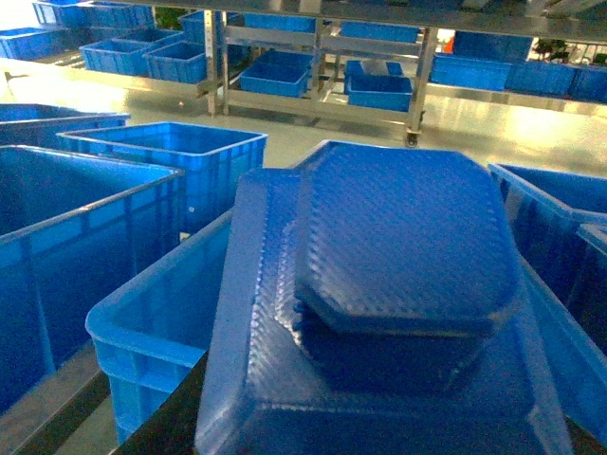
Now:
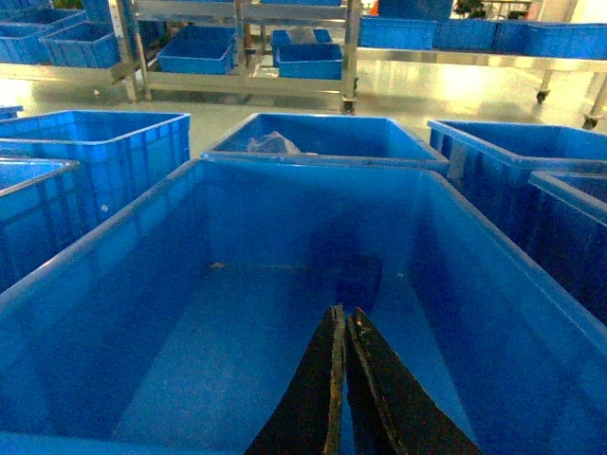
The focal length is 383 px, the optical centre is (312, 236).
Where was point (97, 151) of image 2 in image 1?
[194, 161]
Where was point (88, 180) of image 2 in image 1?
[183, 185]
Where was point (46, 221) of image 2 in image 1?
[156, 216]
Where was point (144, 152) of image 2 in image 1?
[228, 165]
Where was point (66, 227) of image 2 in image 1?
[168, 222]
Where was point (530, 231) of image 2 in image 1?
[575, 280]
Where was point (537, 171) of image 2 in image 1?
[586, 224]
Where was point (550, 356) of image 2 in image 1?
[563, 379]
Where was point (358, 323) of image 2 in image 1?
on the gripper
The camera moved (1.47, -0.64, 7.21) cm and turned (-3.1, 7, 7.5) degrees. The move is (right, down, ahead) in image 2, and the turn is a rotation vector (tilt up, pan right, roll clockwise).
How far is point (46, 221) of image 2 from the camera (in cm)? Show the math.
Same point in image 1: (156, 216)
Lens distortion: small
Without the rotation = (156, 216) rotated by (3.1, -7, -7.5) degrees = (95, 218)
Shift in x = 95 − 46 = 49 px
Pixels from centre = 95 − 312 = -217 px
Depth = (focal length × move right − pixels from centre × move ahead) / shift = (383 × 1.47 − (-217) × 7.21) / 49 = (563.01 − (-1564.57)) / 49 = 2127.58 / 49 = 43.4 cm
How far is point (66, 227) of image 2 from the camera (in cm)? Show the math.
Same point in image 1: (168, 222)
Lens distortion: small
Without the rotation = (168, 222) rotated by (3.1, -7, -7.5) degrees = (109, 223)
Shift in x = 109 − 66 = 43 px
Pixels from centre = 109 − 312 = -203 px
Depth = (focal length × move right − pixels from centre × move ahead) / shift = (383 × 1.47 − (-203) × 7.21) / 43 = (563.01 − (-1463.63)) / 43 = 2026.64 / 43 = 47.1 cm
